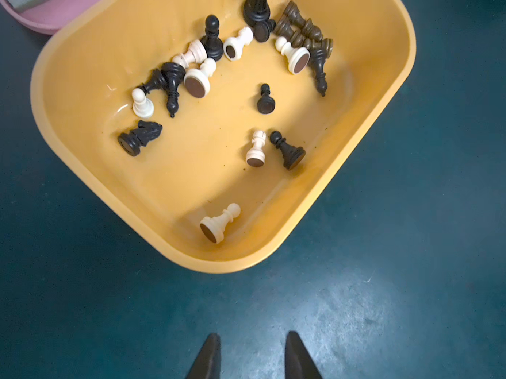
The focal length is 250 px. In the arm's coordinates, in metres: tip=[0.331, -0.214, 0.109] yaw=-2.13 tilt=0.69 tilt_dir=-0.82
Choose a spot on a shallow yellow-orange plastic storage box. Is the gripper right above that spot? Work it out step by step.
Shallow yellow-orange plastic storage box: at (194, 177)
Going straight down, the gripper lands at: (226, 308)
Error right in the picture ≈ -0.028 m
Error up in the picture ≈ 0.094 m
Picture right, in the arm's axes = (cos(yaw), sin(yaw)) = (cos(-2.13), sin(-2.13)) = (-0.531, -0.848)
Picture up, in the arm's axes = (-sin(yaw), cos(yaw)) = (0.848, -0.531)
Move = error right × picture right + error up × picture up = -0.028 × (-0.531, -0.848) + 0.094 × (0.848, -0.531) = (0.095, -0.026) m
Target = tip + move = (0.331, -0.214) + (0.095, -0.026) = (0.426, -0.240) m
Length of the move = √(0.095² + (-0.026)²) = 0.098 m
Lined up (within 0.02 m)? 0.098 ≥ 0.02, so no
